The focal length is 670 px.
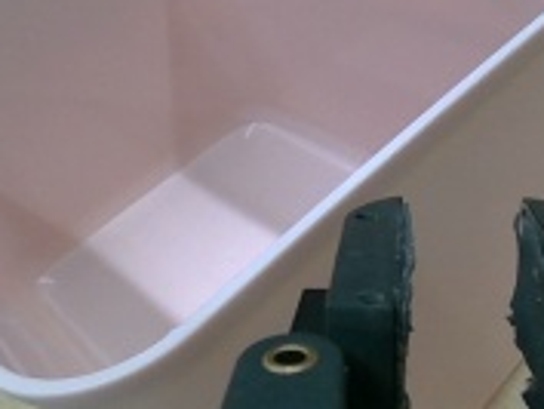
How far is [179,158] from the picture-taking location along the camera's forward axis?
14.10 inches

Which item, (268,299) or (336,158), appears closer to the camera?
(268,299)

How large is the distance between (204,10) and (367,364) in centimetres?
27.8

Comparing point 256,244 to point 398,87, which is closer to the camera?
point 398,87

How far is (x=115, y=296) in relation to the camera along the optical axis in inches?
12.19

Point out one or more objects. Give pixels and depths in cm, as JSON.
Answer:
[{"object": "pink box", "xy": [216, 152], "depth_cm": 36.2}]

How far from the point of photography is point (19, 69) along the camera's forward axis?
0.297 metres

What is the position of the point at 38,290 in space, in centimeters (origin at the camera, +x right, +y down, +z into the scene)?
(-10.2, 3.9, 32.5)

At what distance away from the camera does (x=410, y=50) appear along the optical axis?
0.244m

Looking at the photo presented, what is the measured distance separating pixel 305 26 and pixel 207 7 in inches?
2.35

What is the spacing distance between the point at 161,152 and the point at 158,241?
0.162 ft

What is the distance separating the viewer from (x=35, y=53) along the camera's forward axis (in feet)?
0.982

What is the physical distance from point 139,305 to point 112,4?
0.431ft

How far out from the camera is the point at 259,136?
0.358 meters

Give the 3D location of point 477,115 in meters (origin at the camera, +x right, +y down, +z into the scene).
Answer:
(0.044, -0.019, 0.139)

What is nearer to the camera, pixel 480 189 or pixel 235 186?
pixel 480 189

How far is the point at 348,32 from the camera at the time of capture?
0.266 metres

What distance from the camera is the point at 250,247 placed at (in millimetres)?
303
